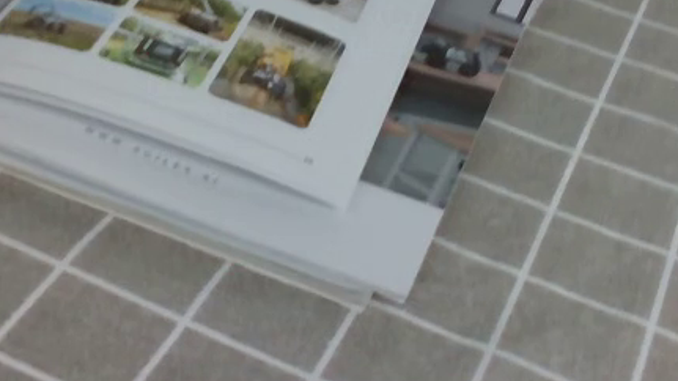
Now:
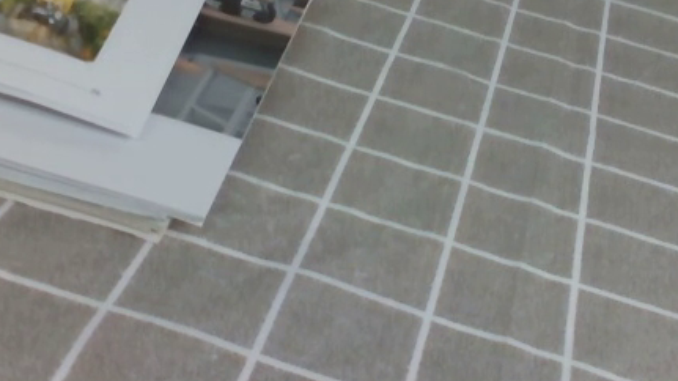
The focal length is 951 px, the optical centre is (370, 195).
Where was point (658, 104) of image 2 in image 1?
out of view
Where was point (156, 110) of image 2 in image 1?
[363, 178]
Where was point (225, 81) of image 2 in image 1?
[429, 144]
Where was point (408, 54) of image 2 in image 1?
[615, 105]
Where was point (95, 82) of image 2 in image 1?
[308, 150]
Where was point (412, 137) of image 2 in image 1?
[616, 203]
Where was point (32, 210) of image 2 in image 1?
[247, 272]
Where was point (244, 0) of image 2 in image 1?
[450, 51]
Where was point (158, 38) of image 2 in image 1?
[368, 99]
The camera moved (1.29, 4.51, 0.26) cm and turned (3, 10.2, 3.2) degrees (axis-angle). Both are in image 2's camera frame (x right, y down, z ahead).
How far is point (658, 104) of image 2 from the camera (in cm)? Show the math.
In image 1: out of view, so can't triangulate
Estimated depth ≈ 46.3 cm
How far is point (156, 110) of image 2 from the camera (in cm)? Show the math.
In image 1: (363, 178)
Lens distortion: small
Corrected for the turn = (363, 178) rotated by (-3, -10.2, -3.2) degrees = (192, 233)
Parallax in y = 233 - 110 = 123 px
Pixels from centre = 233 - 195 = 38 px
Depth = (focal length * move down - pixels from centre * move ahead) / parallax = (951 * 4.51 - 38 * 0.26) / 123 = (4289.01 - 9.88) / 123 = 4279.13 / 123 = 34.8 cm
